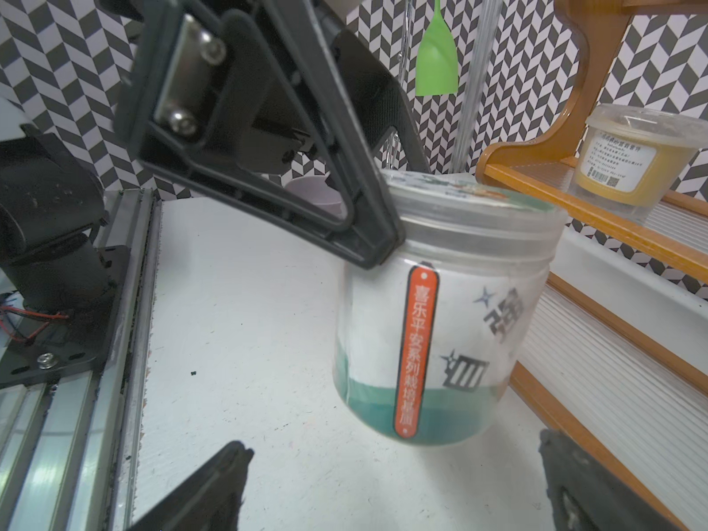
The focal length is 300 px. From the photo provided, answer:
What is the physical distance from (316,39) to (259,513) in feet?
0.788

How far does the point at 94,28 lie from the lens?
17.62 inches

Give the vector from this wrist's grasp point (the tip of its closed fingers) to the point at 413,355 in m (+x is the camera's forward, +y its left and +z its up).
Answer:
(0.004, -0.009, 0.026)

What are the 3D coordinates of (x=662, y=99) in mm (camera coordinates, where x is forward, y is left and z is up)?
(423, -461, 232)

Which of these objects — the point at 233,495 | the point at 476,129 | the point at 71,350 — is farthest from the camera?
the point at 476,129

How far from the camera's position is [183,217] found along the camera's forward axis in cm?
50.1

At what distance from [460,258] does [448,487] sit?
19.5 centimetres

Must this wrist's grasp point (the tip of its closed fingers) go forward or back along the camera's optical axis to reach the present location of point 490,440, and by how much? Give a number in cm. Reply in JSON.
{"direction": "forward", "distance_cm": 13.9}

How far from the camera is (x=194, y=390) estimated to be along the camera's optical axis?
0.854 ft

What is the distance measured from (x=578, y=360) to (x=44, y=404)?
485 millimetres

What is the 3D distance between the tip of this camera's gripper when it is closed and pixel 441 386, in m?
0.026

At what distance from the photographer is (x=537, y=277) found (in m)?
0.096

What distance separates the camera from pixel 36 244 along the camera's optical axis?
261mm

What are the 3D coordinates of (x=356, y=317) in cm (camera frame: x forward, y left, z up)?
(10.6, -0.2, -1.8)

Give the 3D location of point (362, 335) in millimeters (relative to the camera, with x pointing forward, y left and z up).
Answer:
(106, -4, -24)

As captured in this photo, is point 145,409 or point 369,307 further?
point 145,409

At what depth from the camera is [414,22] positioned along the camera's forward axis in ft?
1.909

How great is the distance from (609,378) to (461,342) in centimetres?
29.9

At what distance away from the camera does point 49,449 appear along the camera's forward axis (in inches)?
8.63

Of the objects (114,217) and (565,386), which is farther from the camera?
(114,217)

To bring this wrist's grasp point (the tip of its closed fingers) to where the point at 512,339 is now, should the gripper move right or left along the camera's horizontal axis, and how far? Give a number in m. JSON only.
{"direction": "right", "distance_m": 0.045}

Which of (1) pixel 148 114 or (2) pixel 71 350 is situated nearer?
(1) pixel 148 114

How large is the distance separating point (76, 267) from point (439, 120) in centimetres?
73.2

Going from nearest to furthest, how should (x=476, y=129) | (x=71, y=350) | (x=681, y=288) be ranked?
(x=71, y=350) → (x=681, y=288) → (x=476, y=129)

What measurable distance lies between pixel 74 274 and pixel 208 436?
20.5cm

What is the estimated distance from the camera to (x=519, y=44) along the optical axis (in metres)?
0.606

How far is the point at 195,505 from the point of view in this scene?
0.240 ft
